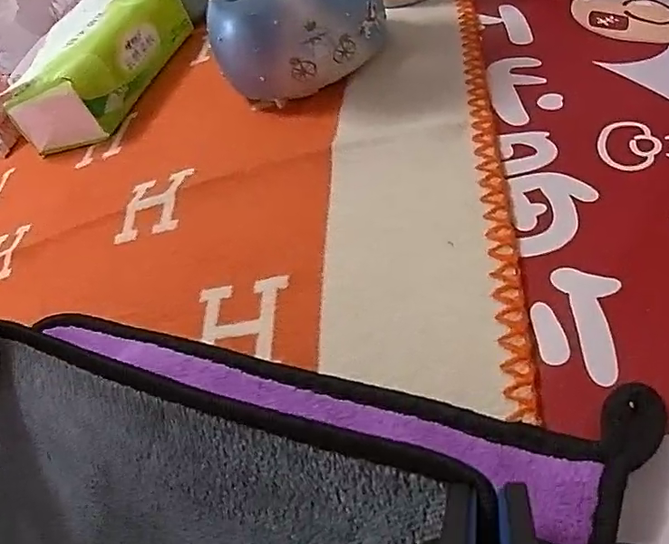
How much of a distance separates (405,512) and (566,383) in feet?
0.223

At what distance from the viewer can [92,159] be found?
369 millimetres

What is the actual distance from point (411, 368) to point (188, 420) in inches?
3.22

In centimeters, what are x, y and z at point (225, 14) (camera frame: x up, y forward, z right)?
(14.0, 27.9, -6.7)

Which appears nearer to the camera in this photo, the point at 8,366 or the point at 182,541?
the point at 182,541

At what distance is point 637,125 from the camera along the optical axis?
223 mm

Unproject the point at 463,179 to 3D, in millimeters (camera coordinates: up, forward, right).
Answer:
(40, 231, 54)

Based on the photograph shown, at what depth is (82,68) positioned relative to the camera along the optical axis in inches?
13.39

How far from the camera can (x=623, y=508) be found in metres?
0.136

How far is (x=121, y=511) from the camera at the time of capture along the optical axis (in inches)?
7.34

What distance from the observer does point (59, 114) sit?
0.363m

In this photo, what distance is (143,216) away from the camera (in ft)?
0.979

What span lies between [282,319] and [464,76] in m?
0.159

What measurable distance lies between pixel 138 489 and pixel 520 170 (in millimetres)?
201

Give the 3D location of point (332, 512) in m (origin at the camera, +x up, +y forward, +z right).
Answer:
(-0.070, 0.154, -0.003)

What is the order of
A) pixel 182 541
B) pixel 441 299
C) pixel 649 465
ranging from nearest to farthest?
pixel 649 465 < pixel 182 541 < pixel 441 299

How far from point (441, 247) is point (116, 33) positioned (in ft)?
1.002

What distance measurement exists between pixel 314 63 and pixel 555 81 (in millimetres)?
125

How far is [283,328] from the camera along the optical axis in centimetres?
21.7

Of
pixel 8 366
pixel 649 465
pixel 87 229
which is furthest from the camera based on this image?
pixel 87 229

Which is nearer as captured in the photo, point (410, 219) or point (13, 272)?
point (410, 219)

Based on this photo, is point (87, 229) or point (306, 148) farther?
point (87, 229)

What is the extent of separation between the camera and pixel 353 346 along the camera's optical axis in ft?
0.660
